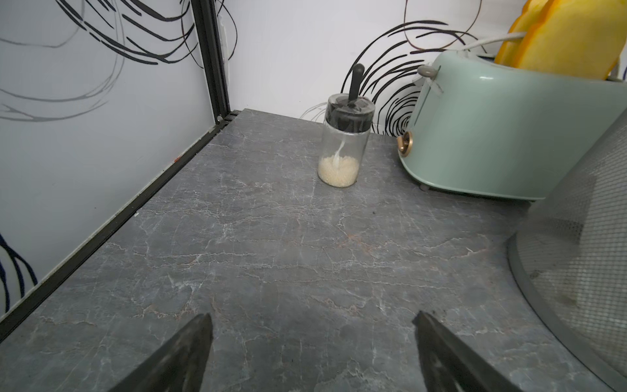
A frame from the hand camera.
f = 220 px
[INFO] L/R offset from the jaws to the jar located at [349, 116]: 4.6 cm to the right
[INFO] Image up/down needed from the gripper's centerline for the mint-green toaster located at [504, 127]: up
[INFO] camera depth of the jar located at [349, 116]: 26.4 cm
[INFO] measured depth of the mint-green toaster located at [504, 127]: 26.2 cm
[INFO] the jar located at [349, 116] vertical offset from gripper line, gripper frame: 5.2 cm up
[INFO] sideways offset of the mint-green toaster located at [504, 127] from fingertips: 23.2 cm to the right
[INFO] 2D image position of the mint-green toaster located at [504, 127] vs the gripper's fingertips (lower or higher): higher
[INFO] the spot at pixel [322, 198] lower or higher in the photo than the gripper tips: higher
